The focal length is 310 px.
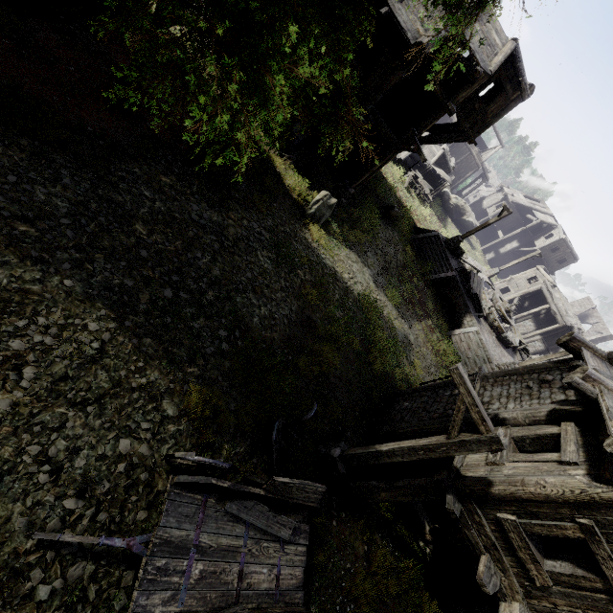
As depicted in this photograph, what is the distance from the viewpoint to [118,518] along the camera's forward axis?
4535mm

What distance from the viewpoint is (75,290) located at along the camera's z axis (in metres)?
5.61

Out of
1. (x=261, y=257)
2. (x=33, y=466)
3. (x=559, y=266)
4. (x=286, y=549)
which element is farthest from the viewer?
(x=559, y=266)

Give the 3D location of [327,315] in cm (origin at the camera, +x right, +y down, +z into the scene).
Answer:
(74, 32, 1095)

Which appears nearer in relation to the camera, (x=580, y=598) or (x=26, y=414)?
(x=26, y=414)

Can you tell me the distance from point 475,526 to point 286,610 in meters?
4.00

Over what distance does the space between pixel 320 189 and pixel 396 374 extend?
32.2 ft

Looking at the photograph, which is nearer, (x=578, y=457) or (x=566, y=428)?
(x=578, y=457)

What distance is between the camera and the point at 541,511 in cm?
550

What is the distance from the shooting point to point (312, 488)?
5848 millimetres

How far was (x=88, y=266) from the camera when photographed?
5992 mm

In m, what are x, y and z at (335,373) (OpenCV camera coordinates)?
(0.97, 2.20, 10.15)

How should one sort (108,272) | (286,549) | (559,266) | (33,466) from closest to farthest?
1. (33,466)
2. (286,549)
3. (108,272)
4. (559,266)

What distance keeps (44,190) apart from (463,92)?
16.0 metres

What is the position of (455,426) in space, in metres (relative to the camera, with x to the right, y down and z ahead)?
(2.73, 2.20, 5.61)

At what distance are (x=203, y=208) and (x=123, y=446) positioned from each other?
670 cm

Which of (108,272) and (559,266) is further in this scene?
(559,266)

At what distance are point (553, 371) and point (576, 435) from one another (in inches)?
125

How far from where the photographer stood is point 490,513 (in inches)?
239

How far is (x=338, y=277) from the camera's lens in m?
13.2

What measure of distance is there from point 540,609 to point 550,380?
16.2ft

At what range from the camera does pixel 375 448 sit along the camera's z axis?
22.2 feet

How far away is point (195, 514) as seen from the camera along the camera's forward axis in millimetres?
4535
